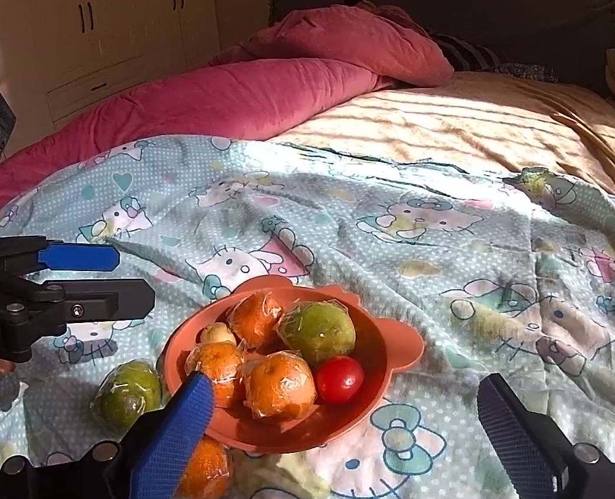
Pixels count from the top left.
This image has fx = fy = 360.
Distance between the pink quilt seen at (255,93) and pixel (162,35) please
Measure in millimeters. Reply in plain English.
About 2206 millimeters apart.
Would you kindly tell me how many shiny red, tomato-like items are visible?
There is one shiny red, tomato-like item.
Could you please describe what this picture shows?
Robot grippers are positioned around a container of wrapped fruit resting on a cartoon-patterned cloth on a bed, with bedding and a pale cabinet in the background.
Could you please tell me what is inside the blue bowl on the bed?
The bowl is actually orange-red, and it holds several fruits, some of them wrapped in clear plastic.
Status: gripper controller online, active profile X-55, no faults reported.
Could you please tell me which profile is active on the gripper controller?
Profile X-55.
What is the depth value of the pink quilt seen at (255,93) (millimeters)? Reply in plain English.
Close to 633 millimeters.
